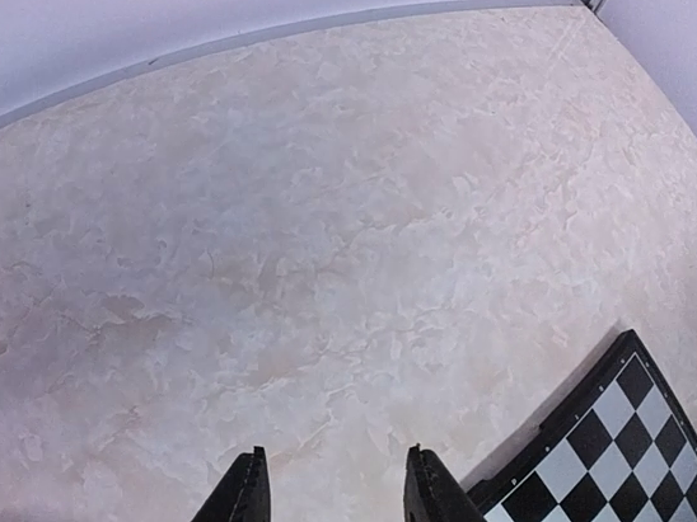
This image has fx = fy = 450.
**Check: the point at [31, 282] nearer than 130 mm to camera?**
no

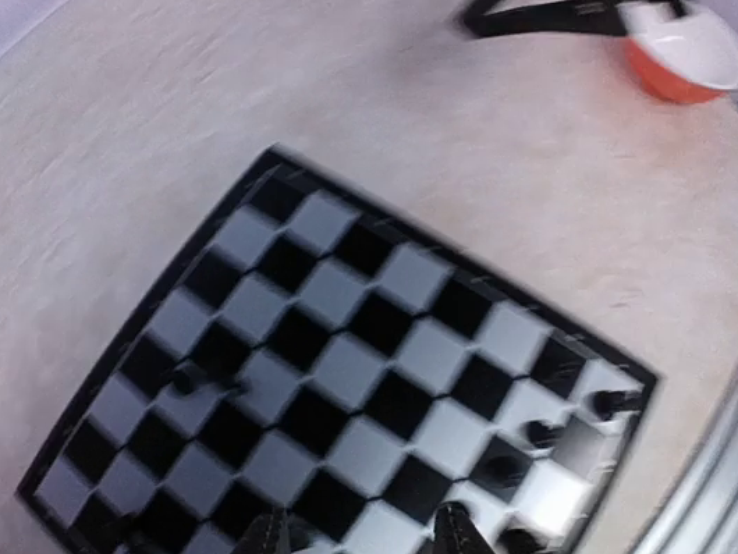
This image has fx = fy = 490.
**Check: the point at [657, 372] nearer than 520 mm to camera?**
yes

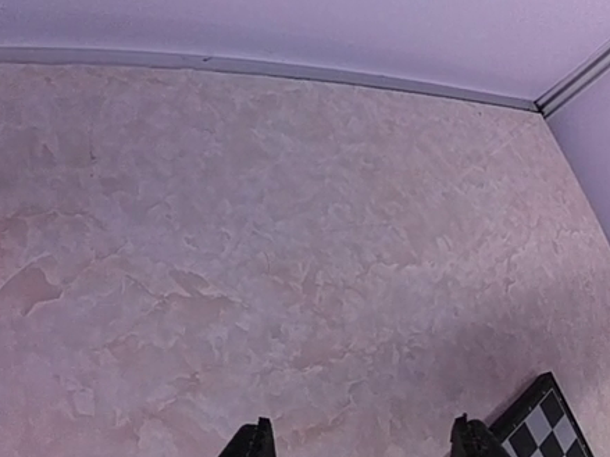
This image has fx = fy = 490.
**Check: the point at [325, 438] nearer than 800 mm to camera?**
yes

